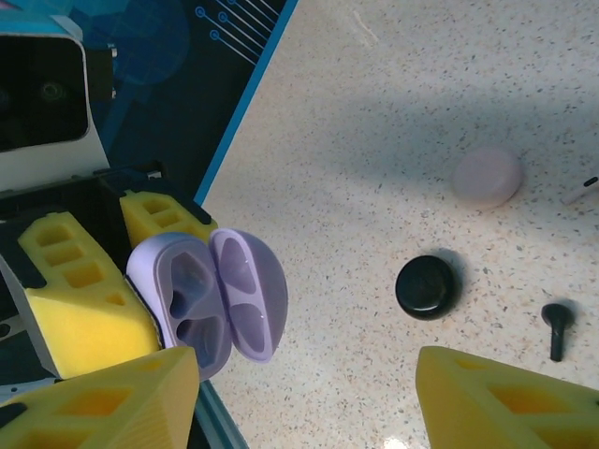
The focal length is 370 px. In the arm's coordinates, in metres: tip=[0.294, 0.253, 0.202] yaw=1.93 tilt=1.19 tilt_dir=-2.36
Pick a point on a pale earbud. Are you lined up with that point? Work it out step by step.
Pale earbud: at (582, 190)
Where the gripper would land if it went straight down: (546, 410)
Gap right in the picture ≈ 0.061 m
Gap up in the picture ≈ 0.117 m
Picture right, in the arm's axes = (cos(yaw), sin(yaw)) = (cos(1.93), sin(1.93)) = (-0.352, 0.936)
Picture up, in the arm's axes = (-sin(yaw), cos(yaw)) = (-0.936, -0.352)
Move = gap right × picture right + gap up × picture up = 0.061 × (-0.352, 0.936) + 0.117 × (-0.936, -0.352) = (-0.131, 0.016) m
New position = tip + move = (0.294, 0.253) + (-0.131, 0.016) = (0.163, 0.269) m
Length of the move = √((-0.131)² + 0.016²) = 0.132 m
Lined up (within 0.02 m)? 0.132 ≥ 0.02, so no
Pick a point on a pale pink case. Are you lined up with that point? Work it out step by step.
Pale pink case: at (487, 177)
Where the gripper would land if it went straight down: (546, 410)
Gap right in the picture ≈ 0.015 m (measured in the arm's xy plane; from this camera angle, the point appears left of the landing spot)
Gap up in the picture ≈ 0.148 m
Picture right, in the arm's axes = (cos(yaw), sin(yaw)) = (cos(1.93), sin(1.93)) = (-0.352, 0.936)
Picture up, in the arm's axes = (-sin(yaw), cos(yaw)) = (-0.936, -0.352)
Move = gap right × picture right + gap up × picture up = 0.015 × (-0.352, 0.936) + 0.148 × (-0.936, -0.352) = (-0.144, -0.038) m
New position = tip + move = (0.294, 0.253) + (-0.144, -0.038) = (0.150, 0.215) m
Length of the move = √((-0.144)² + (-0.038)²) = 0.149 m
Lined up (within 0.02 m)? 0.149 ≥ 0.02, so no
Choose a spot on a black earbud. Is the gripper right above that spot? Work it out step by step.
Black earbud: at (557, 325)
Where the gripper would land if it went straight down: (546, 410)
Gap right in the picture ≈ 0.022 m
Gap up in the picture ≈ 0.042 m
Picture right, in the arm's axes = (cos(yaw), sin(yaw)) = (cos(1.93), sin(1.93)) = (-0.352, 0.936)
Picture up, in the arm's axes = (-sin(yaw), cos(yaw)) = (-0.936, -0.352)
Move = gap right × picture right + gap up × picture up = 0.022 × (-0.352, 0.936) + 0.042 × (-0.936, -0.352) = (-0.047, 0.006) m
New position = tip + move = (0.294, 0.253) + (-0.047, 0.006) = (0.247, 0.259) m
Length of the move = √((-0.047)² + 0.006²) = 0.047 m
Lined up (within 0.02 m)? 0.047 ≥ 0.02, so no
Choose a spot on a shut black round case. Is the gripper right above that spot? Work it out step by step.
Shut black round case: at (428, 287)
Where the gripper would land if it went straight down: (546, 410)
Gap right in the picture ≈ -0.047 m
Gap up in the picture ≈ 0.084 m
Picture right, in the arm's axes = (cos(yaw), sin(yaw)) = (cos(1.93), sin(1.93)) = (-0.352, 0.936)
Picture up, in the arm's axes = (-sin(yaw), cos(yaw)) = (-0.936, -0.352)
Move = gap right × picture right + gap up × picture up = -0.047 × (-0.352, 0.936) + 0.084 × (-0.936, -0.352) = (-0.062, -0.074) m
New position = tip + move = (0.294, 0.253) + (-0.062, -0.074) = (0.232, 0.179) m
Length of the move = √((-0.062)² + (-0.074)²) = 0.097 m
Lined up (within 0.02 m)? 0.097 ≥ 0.02, so no
